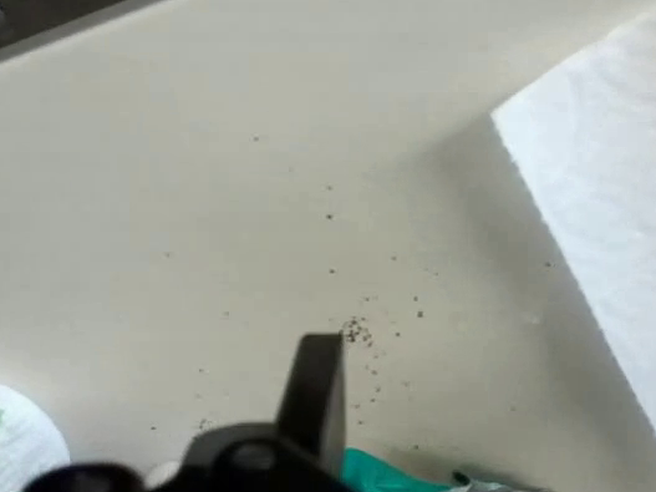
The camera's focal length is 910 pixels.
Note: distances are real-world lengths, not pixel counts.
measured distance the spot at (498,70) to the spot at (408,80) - 23 mm
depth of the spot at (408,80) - 229 mm
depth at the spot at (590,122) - 214 mm
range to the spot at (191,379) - 290 mm
